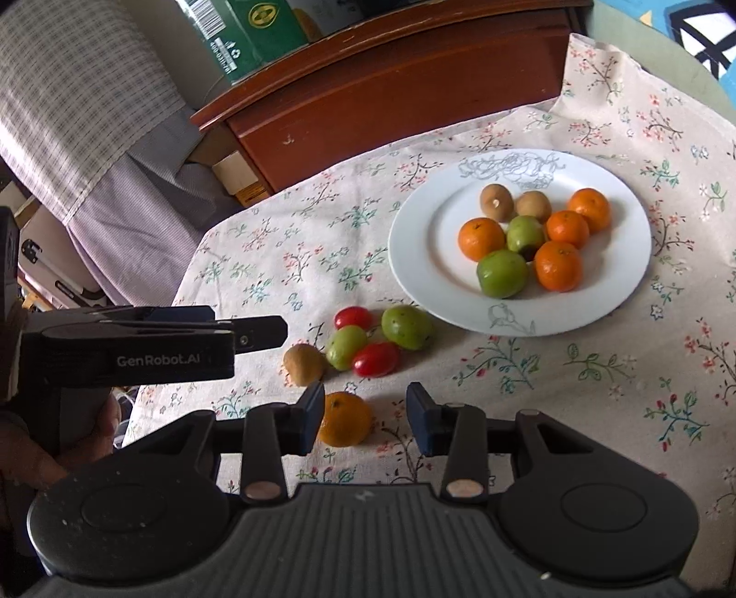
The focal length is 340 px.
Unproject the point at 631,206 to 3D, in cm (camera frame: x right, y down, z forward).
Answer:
(19.9, -7.6, 18.8)

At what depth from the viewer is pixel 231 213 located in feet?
2.039

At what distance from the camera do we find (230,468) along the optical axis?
0.216 metres

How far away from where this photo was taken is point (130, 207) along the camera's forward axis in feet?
1.645

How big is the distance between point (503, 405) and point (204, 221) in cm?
60.5

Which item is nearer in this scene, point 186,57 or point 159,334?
point 159,334

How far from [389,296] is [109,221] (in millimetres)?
575

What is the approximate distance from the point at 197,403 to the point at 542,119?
1.471 ft

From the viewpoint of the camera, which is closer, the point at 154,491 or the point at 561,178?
the point at 154,491

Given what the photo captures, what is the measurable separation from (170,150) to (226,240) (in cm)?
27.2

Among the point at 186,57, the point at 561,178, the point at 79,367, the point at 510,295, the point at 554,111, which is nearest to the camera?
the point at 79,367

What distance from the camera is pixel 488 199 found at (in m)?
0.234

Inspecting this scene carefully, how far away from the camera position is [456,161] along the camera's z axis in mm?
311

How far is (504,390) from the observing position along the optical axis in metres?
0.175

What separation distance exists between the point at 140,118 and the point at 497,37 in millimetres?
581

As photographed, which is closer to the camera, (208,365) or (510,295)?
(208,365)

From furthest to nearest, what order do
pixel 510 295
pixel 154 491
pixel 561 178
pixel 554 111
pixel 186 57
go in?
pixel 186 57
pixel 554 111
pixel 561 178
pixel 510 295
pixel 154 491

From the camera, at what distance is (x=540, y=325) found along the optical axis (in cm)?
17.4

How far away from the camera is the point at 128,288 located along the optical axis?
23.21 inches

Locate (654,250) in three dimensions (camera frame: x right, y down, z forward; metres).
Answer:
(0.204, -0.041, 0.173)

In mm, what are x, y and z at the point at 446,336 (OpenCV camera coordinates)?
(52, 17, 209)

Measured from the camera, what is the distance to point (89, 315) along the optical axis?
16.6 cm

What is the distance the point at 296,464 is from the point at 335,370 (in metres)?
0.069
